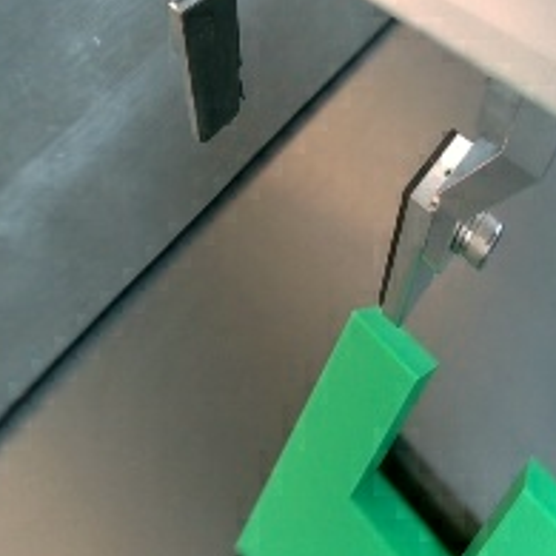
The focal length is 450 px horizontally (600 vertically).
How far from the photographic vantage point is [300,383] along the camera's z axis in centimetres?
25.7

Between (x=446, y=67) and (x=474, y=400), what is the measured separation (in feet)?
0.663

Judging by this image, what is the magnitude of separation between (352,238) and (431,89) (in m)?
0.119

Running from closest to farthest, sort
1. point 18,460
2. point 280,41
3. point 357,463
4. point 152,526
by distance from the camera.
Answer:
point 357,463 → point 152,526 → point 18,460 → point 280,41

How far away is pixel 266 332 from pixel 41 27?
0.193m

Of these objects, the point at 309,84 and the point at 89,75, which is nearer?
the point at 89,75

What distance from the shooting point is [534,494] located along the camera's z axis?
0.137 meters

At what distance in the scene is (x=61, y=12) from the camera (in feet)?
0.885

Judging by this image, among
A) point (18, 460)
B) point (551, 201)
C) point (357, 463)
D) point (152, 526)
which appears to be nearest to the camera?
point (357, 463)

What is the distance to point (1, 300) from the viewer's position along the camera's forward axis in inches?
10.19

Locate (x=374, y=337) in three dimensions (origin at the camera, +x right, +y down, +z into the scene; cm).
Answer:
(3.5, 1.6, 16.2)

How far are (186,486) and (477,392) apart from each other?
16.4 cm

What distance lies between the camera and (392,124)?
1.078 feet

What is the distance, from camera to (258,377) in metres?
0.262

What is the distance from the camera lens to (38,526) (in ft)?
0.790

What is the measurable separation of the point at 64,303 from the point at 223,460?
0.124 meters

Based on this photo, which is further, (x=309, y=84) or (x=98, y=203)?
(x=309, y=84)

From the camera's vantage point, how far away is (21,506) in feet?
0.808

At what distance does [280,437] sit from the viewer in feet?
0.807

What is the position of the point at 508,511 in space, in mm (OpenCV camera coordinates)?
(73, 56, 139)

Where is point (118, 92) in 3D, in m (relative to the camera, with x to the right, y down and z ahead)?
(-0.102, -0.089, 0.283)

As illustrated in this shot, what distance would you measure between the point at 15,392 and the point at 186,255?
4.78 inches

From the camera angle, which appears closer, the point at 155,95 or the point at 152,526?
the point at 152,526
